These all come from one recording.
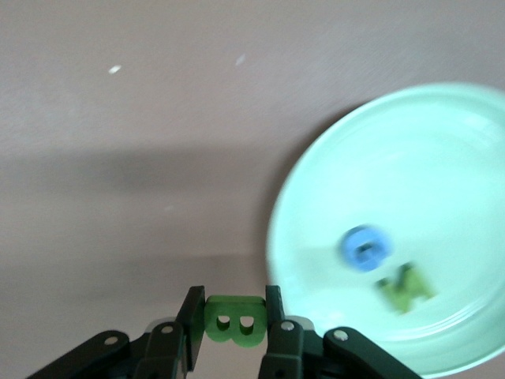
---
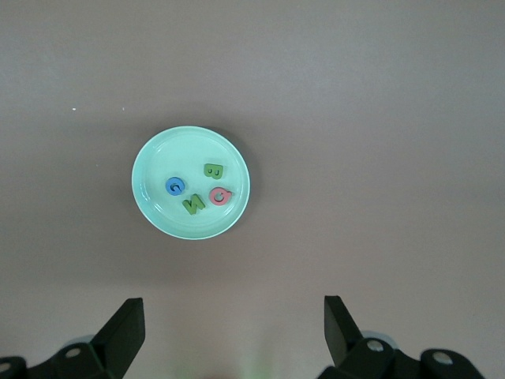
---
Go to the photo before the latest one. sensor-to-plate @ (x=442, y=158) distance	8.0in
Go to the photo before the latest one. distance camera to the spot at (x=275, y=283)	7.7in
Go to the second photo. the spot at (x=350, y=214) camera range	21.8in
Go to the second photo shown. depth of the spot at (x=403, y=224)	22.0in
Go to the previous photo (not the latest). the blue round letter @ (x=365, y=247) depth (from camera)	8.4in
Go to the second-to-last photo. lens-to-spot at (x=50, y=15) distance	7.4in
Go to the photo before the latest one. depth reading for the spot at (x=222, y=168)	8.2in
